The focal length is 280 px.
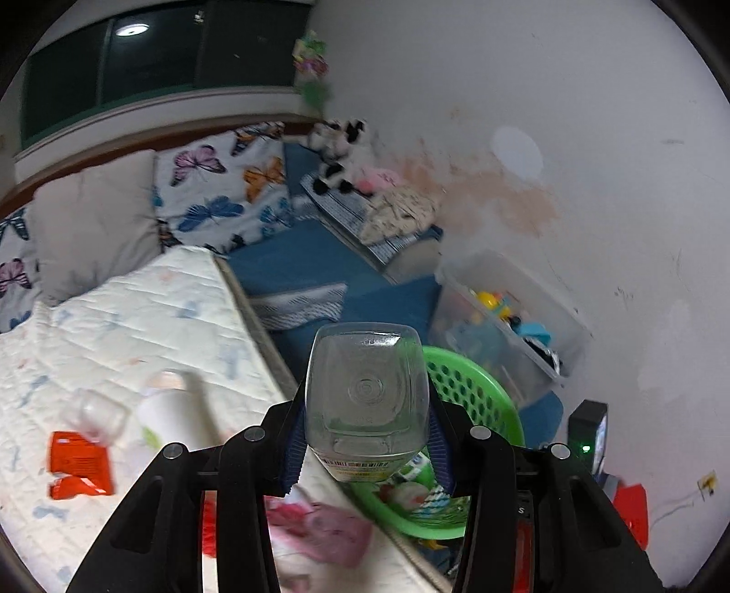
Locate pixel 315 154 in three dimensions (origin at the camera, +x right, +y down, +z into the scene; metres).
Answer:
(-0.232, -0.737, 1.171)

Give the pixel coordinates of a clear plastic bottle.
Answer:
[367,383]

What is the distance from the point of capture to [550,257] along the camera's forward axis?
2.331ft

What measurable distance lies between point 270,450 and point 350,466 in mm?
42

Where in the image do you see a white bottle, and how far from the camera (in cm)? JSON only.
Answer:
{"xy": [174, 411], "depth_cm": 21.0}

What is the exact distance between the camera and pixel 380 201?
3.283ft

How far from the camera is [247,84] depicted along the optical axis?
127.7 cm

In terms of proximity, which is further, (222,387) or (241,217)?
(241,217)

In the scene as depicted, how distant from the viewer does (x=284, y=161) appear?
1.088 m

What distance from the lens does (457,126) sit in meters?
0.798

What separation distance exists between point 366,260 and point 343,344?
1012mm

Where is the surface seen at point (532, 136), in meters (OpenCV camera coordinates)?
(0.505, -0.524, 0.609)

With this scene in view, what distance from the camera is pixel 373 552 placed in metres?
0.200

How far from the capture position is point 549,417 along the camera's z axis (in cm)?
70.1

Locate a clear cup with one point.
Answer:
[94, 415]

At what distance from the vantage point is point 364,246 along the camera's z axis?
1019mm

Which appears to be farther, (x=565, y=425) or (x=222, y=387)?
(x=565, y=425)

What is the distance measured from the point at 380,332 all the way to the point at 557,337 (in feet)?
2.888

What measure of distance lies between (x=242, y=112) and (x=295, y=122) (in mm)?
610

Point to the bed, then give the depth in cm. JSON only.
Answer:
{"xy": [137, 319], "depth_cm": 33.3}
